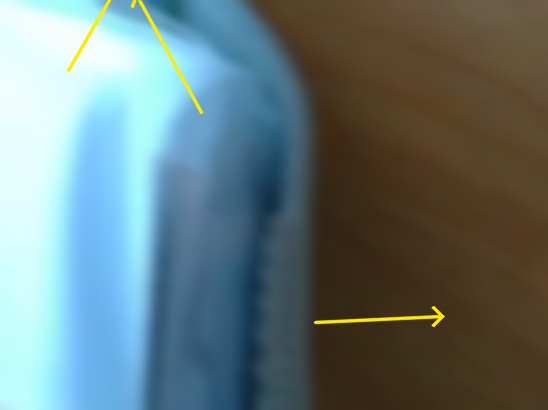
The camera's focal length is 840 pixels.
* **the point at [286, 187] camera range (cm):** 9
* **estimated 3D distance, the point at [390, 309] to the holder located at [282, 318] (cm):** 3
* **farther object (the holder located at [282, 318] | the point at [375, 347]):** point at [375, 347]
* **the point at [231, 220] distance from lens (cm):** 8
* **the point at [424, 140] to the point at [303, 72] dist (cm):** 2
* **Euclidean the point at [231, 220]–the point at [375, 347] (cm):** 4
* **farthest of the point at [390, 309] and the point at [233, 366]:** point at [390, 309]
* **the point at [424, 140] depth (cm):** 10
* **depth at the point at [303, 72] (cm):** 11
